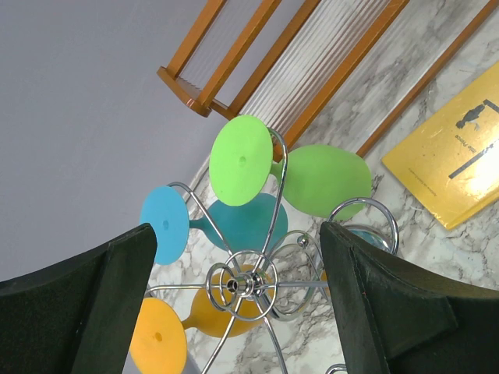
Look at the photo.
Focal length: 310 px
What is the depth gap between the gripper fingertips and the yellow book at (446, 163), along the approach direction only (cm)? Looks like 23.5 cm.
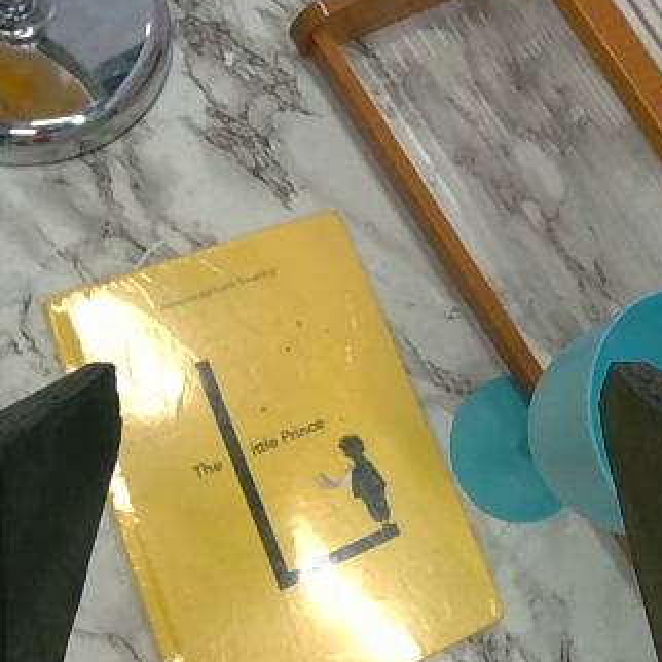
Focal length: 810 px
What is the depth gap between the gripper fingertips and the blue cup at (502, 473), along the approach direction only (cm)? Looks like 10.2 cm.
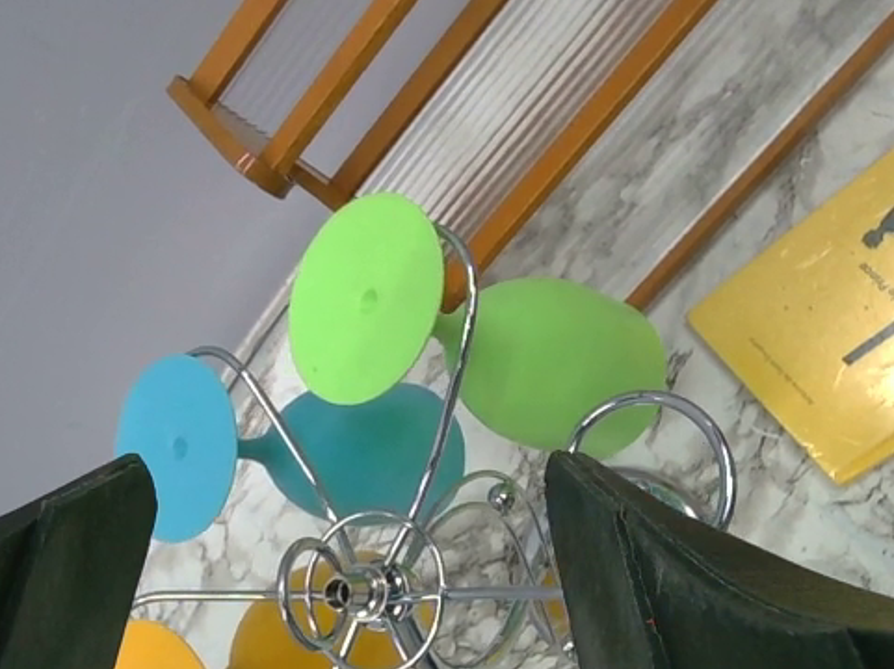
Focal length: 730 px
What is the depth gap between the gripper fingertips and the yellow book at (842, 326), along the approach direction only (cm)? Looks like 23.2 cm.
